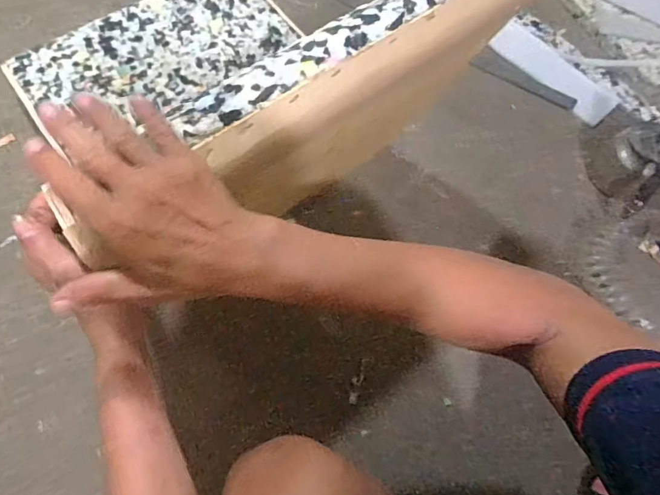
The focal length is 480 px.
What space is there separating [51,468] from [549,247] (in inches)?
34.20

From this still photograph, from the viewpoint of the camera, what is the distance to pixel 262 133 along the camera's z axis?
1.173 ft

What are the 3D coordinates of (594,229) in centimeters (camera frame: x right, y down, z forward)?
(48.6, -3.8, 90.8)

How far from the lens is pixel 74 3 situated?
102.6 centimetres

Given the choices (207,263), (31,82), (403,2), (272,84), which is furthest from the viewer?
(31,82)

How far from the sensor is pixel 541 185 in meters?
0.949

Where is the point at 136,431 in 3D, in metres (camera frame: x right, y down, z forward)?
(-0.151, 0.140, 0.382)

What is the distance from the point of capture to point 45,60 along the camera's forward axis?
81.4cm

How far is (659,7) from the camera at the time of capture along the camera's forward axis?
107.9 cm

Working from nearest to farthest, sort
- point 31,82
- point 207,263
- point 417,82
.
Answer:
point 207,263 → point 31,82 → point 417,82

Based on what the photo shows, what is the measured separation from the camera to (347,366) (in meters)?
0.769

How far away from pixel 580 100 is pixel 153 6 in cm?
88.9

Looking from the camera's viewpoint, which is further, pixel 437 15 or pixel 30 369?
pixel 30 369

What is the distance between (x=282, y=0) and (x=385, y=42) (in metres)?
0.797

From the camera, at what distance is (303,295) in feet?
1.071

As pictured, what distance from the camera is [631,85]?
3.322 feet

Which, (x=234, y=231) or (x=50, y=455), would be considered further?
(x=50, y=455)

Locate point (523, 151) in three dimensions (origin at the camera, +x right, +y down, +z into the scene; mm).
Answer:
(391, -199, 973)

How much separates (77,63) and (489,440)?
93.5 cm

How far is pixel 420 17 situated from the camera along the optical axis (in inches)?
16.06

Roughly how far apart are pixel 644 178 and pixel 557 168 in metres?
0.150

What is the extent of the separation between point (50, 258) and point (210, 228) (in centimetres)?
13.1

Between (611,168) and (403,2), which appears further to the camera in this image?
(611,168)
